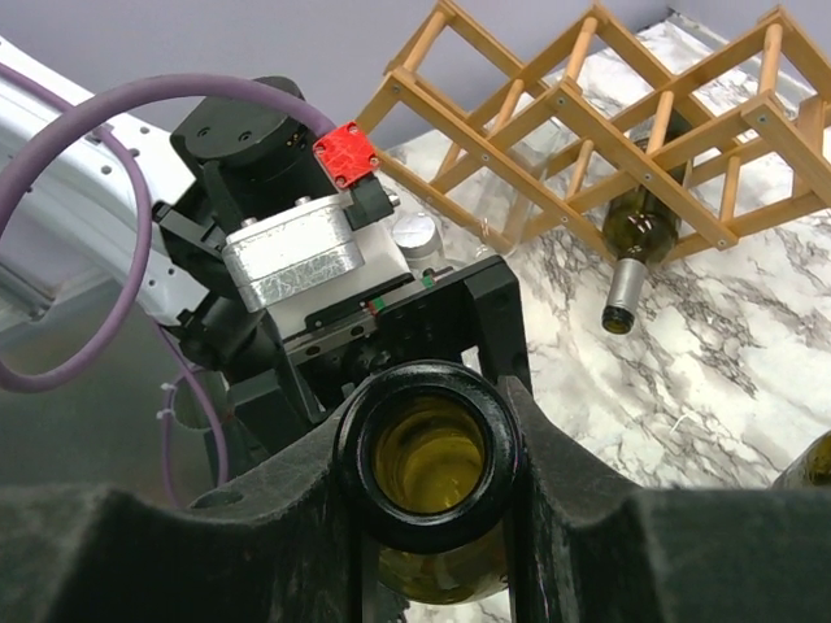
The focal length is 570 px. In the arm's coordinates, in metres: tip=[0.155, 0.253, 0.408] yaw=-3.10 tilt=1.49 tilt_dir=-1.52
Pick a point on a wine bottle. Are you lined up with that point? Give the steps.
Wine bottle: pixel (427, 453)
Where the gripper would land if it went straight down: (539, 607)
Offset right in the image ≈ -0.002 m
Offset up in the image ≈ -0.023 m (measured parallel to the ground, though from here the point appears above the landing spot)
Image right, in the arm's axes = (cos(yaw), sin(yaw)) = (cos(-3.10), sin(-3.10)) = (-0.999, -0.042)
Image up, in the arm's axes = (-sin(yaw), cos(yaw)) = (0.042, -0.999)
Move = offset right * image right + offset up * image up = -0.002 * (-0.999, -0.042) + (-0.023) * (0.042, -0.999) = (0.001, 0.023) m
New position = tip + move = (0.155, 0.253) + (0.001, 0.023) = (0.156, 0.276) m
Distance to move = sqrt(0.001^2 + 0.023^2) = 0.023 m
Lined up (within 0.02 m)? 0.023 >= 0.02, so no
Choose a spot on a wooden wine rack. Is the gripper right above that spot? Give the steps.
Wooden wine rack: pixel (825, 188)
Where the gripper would land if it went straight down: (539, 607)
Offset right in the image ≈ 0.258 m
Offset up in the image ≈ 0.265 m
Image right, in the arm's axes = (cos(yaw), sin(yaw)) = (cos(-3.10), sin(-3.10)) = (-0.999, -0.042)
Image up, in the arm's axes = (-sin(yaw), cos(yaw)) = (0.042, -0.999)
Move = offset right * image right + offset up * image up = 0.258 * (-0.999, -0.042) + 0.265 * (0.042, -0.999) = (-0.247, -0.276) m
New position = tip + move = (0.155, 0.253) + (-0.247, -0.276) = (-0.092, -0.023) m
Distance to move = sqrt((-0.247)^2 + (-0.276)^2) = 0.370 m
Lined up (within 0.02 m)? 0.370 >= 0.02, so no
